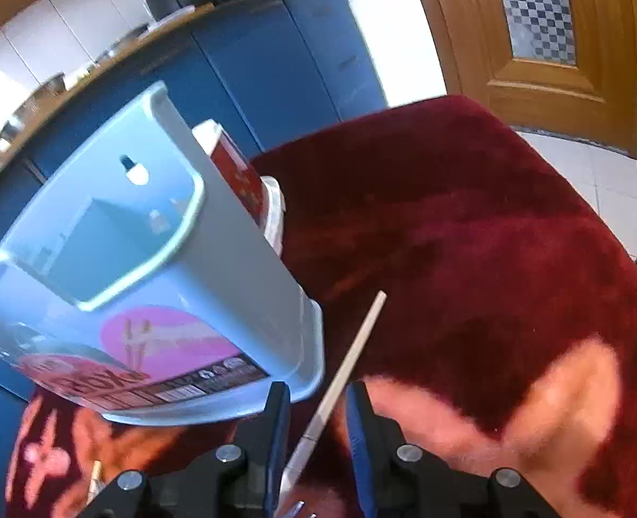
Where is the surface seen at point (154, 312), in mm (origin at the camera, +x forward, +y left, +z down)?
(97, 53, 16)

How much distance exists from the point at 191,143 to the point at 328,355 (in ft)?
0.39

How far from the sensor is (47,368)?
114mm

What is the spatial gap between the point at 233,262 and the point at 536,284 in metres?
0.14

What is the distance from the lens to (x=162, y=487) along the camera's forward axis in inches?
2.40

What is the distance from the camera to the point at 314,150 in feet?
1.06

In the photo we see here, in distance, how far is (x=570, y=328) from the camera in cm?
12.0

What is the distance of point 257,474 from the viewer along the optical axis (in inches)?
2.63

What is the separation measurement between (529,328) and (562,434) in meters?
0.05

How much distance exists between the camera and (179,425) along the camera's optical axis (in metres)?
0.17

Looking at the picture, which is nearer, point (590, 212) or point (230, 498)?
point (230, 498)

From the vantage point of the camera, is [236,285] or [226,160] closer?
[236,285]

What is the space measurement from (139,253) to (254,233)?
0.06 m

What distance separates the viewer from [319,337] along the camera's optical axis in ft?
0.55

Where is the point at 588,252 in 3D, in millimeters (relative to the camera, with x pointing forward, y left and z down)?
(140, -152, -11)

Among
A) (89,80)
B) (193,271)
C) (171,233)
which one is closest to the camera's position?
(193,271)

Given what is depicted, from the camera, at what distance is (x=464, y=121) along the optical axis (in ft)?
0.88

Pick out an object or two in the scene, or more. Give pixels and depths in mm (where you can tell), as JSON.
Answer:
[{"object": "chopstick", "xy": [346, 359], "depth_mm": 157}, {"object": "red box", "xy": [237, 177]}]
